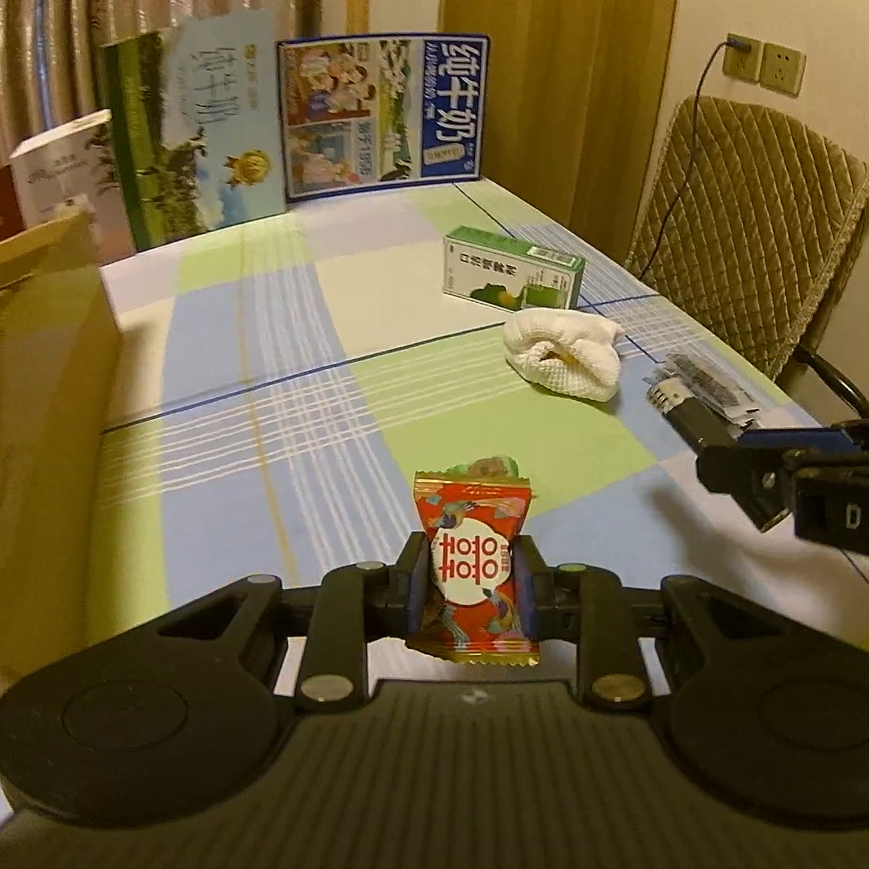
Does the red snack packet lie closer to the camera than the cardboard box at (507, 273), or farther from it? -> Closer.
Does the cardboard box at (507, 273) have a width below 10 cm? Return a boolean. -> True
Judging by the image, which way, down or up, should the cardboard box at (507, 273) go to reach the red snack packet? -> Down.
